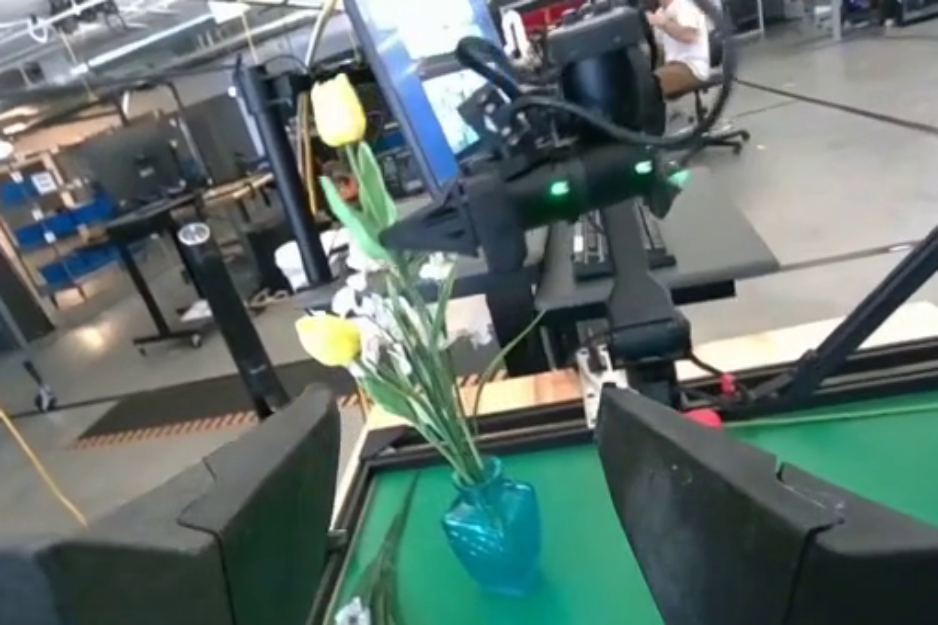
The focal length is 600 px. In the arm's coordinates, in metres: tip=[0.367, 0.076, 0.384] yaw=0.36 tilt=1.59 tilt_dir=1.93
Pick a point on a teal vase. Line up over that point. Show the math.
Teal vase: at (493, 515)
Where the gripper would land: below the image
Gap right in the image ≈ -0.034 m
Gap up in the image ≈ 0.322 m
Image right, in the arm's axes = (cos(yaw), sin(yaw)) = (cos(0.36), sin(0.36)) = (0.936, 0.352)
Image up, in the arm's axes = (-sin(yaw), cos(yaw)) = (-0.352, 0.936)
Move = gap right * image right + gap up * image up = -0.034 * (0.936, 0.352) + 0.322 * (-0.352, 0.936) = (-0.145, 0.289) m
New position = tip + move = (0.367, 0.076) + (-0.145, 0.289) = (0.222, 0.365) m
Distance to move = sqrt((-0.145)^2 + 0.289^2) = 0.323 m
Lined up before the move (within 0.02 m)? 0.323 >= 0.02, so no
